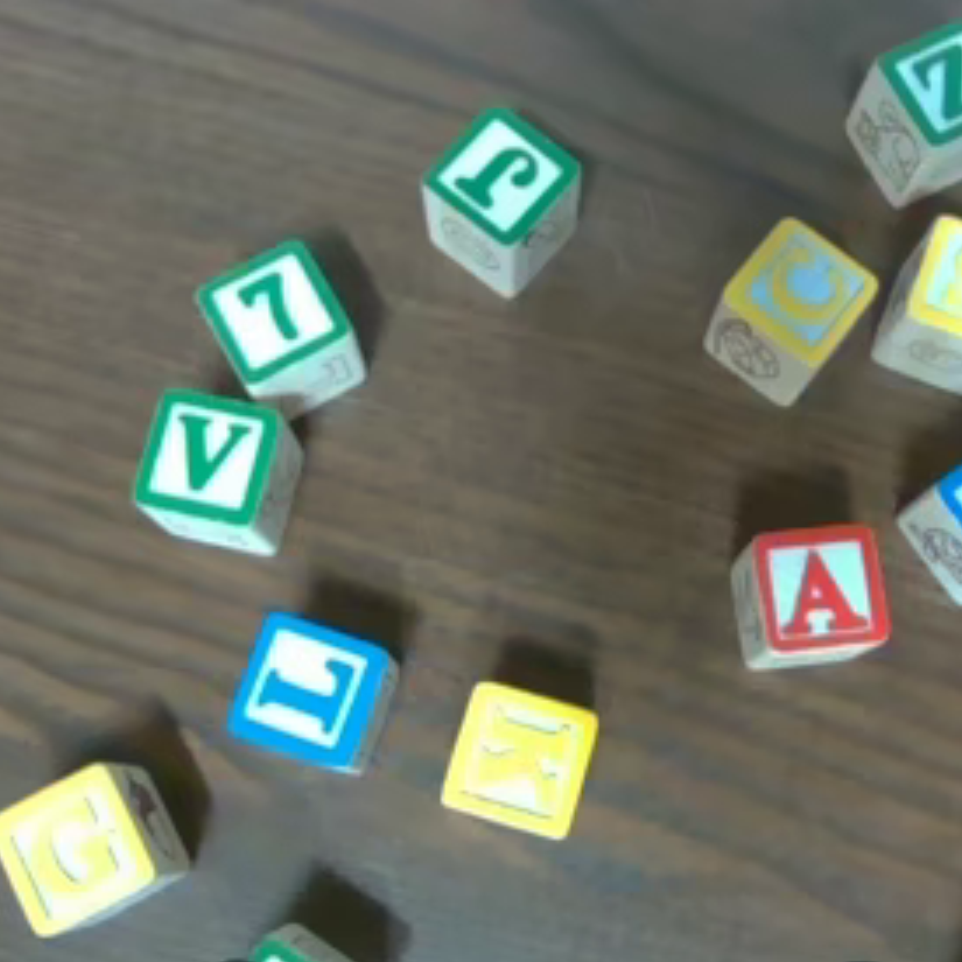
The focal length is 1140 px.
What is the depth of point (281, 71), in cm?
32.2
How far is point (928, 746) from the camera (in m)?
0.294
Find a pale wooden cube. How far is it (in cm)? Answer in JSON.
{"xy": [935, 113], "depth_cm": 29.1}
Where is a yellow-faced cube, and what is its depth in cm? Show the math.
Position in the image: (89, 848)
Endpoints: (57, 786), (118, 908)
Size in pixels = √((118 - 57)² + (908 - 786)²) = 136 px
Physical size ≈ 3.1 cm
Distance = focal length × physical size / size in pixels = 1140 × 3.1 / 136 = 26.0 cm
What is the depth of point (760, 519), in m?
0.303
